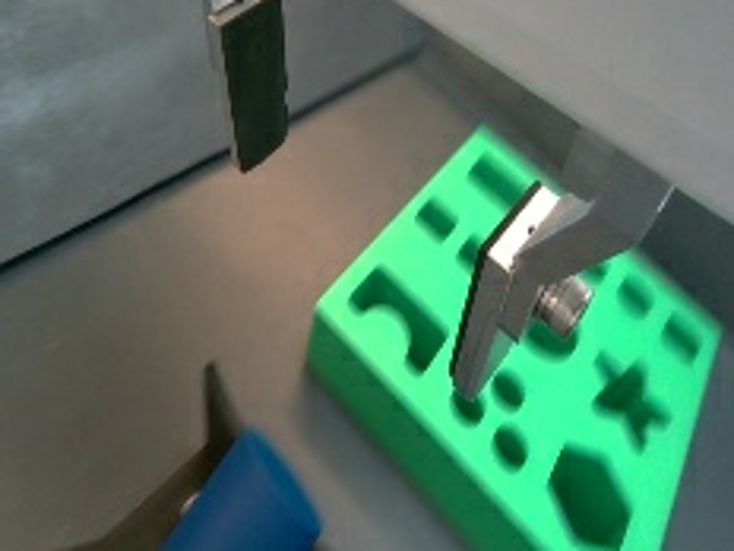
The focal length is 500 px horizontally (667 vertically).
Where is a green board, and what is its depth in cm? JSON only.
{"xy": [561, 476], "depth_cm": 33.2}
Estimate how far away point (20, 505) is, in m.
0.280
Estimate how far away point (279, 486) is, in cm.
22.2
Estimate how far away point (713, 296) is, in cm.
45.4
